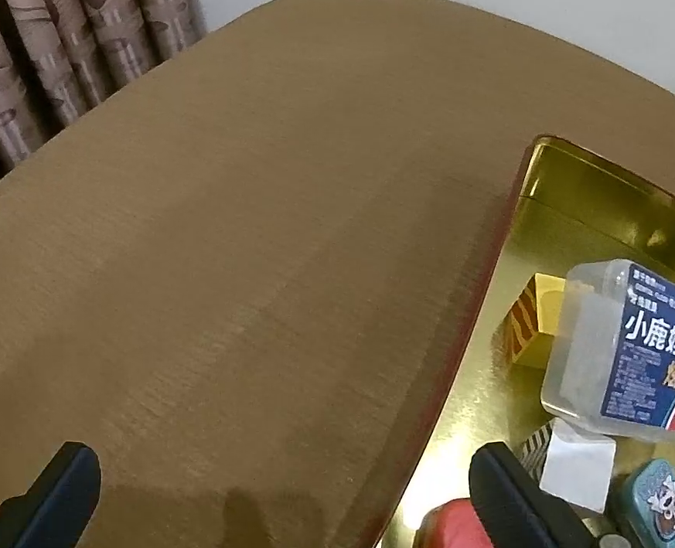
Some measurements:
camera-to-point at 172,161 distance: 0.279 metres
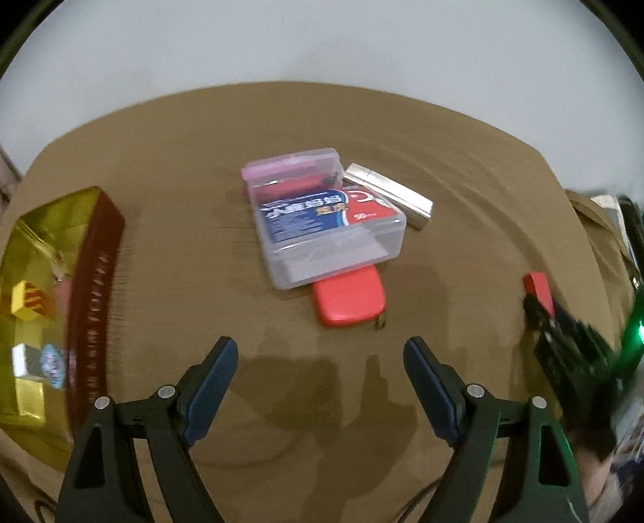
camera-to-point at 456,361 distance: 0.141 metres
